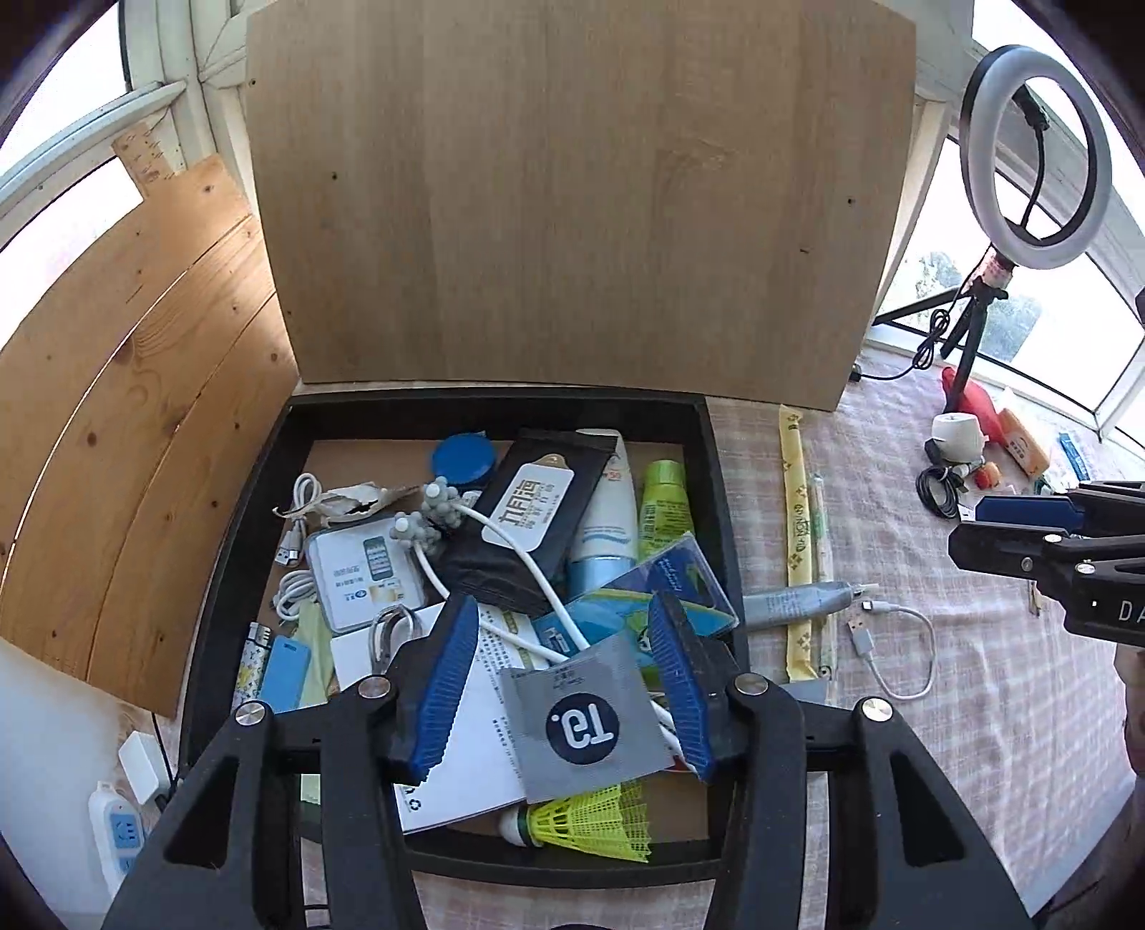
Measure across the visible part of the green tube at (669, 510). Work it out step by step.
Physical span ≈ 3.6 cm
Opposite edges: (639, 510), (690, 510)
Span in pixels = 690 - 639 = 51 px
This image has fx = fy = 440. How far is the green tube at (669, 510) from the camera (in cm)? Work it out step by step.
Distance from the camera = focal length × physical span / span in pixels = 440 × 3.6 / 51 = 31.1 cm
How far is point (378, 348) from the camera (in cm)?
37.1
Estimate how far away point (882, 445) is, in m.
0.360
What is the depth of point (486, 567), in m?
0.252
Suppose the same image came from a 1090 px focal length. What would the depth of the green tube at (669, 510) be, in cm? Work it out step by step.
Distance from the camera = focal length × physical span / span in pixels = 1090 × 3.6 / 51 = 76.9 cm
